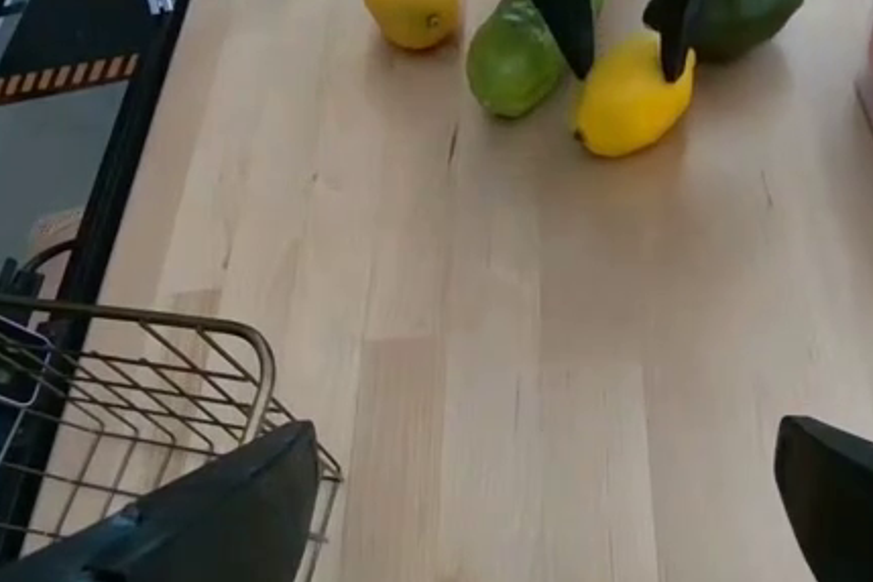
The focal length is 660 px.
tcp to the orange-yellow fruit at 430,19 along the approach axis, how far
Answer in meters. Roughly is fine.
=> 0.35 meters
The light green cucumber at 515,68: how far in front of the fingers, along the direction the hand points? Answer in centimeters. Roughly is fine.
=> 28 centimeters
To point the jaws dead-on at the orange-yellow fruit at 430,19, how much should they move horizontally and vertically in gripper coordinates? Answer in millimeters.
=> 39 millimeters left and 101 millimeters up
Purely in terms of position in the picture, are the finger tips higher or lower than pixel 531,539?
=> higher
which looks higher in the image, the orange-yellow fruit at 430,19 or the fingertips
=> the orange-yellow fruit at 430,19
